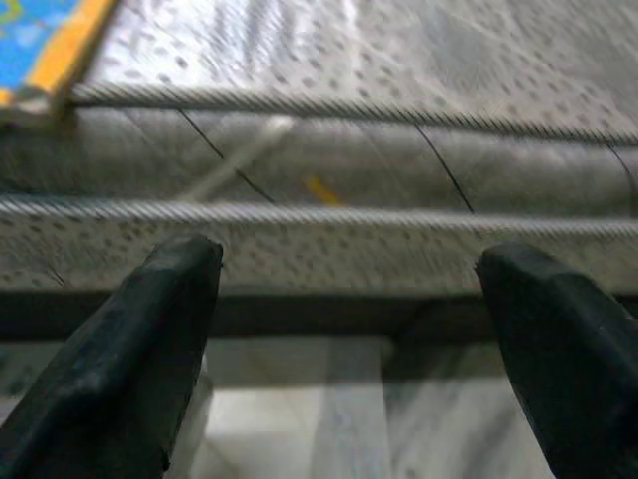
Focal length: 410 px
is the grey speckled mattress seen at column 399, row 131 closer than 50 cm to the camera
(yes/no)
Yes
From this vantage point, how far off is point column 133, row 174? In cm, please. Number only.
22.7
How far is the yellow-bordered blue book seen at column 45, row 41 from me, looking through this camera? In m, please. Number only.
0.214
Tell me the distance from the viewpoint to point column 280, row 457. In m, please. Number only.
0.520
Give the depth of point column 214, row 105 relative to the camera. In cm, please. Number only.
22.2
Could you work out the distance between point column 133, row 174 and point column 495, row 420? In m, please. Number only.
0.609
